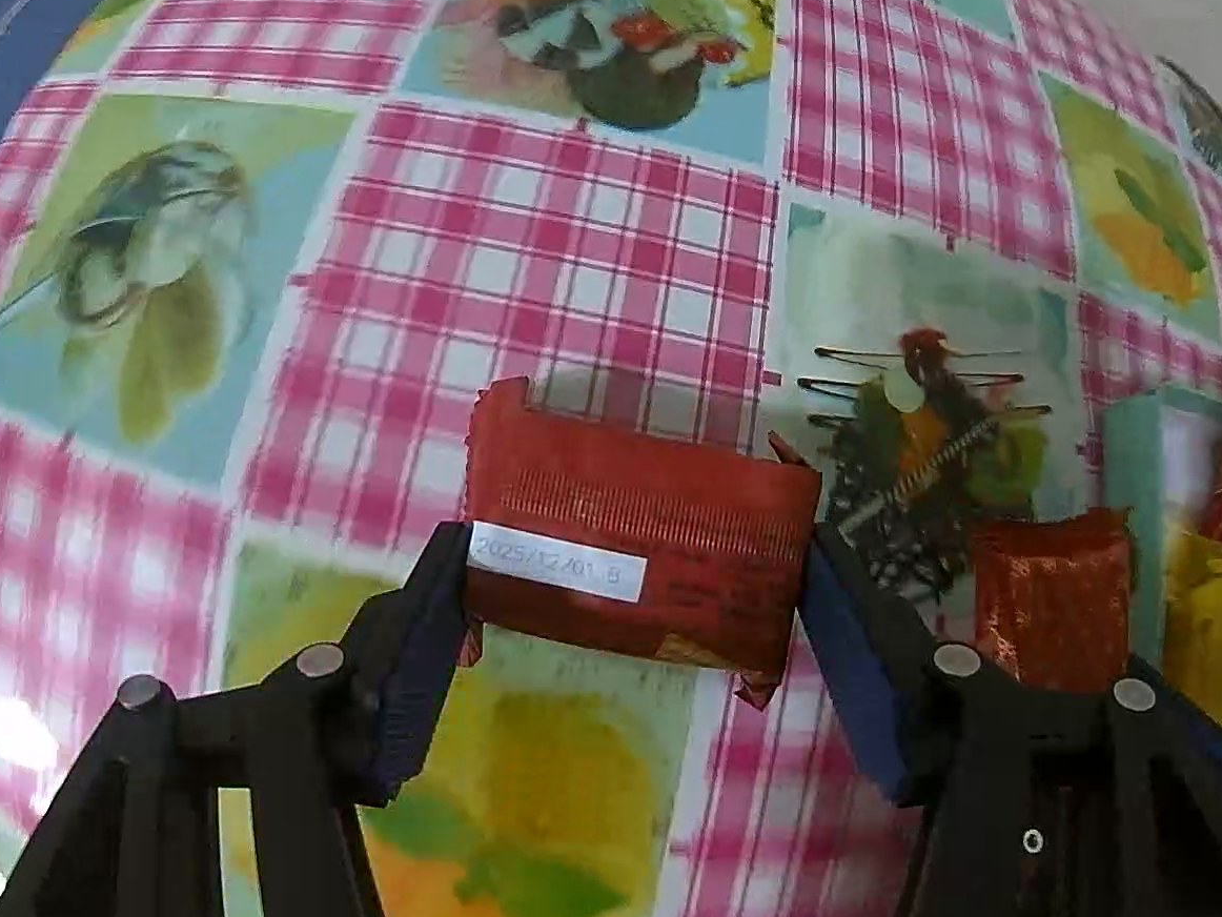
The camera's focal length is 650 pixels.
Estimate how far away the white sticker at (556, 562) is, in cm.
11.3
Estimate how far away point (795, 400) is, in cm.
16.6
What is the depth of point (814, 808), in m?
0.13
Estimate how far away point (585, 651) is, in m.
0.14
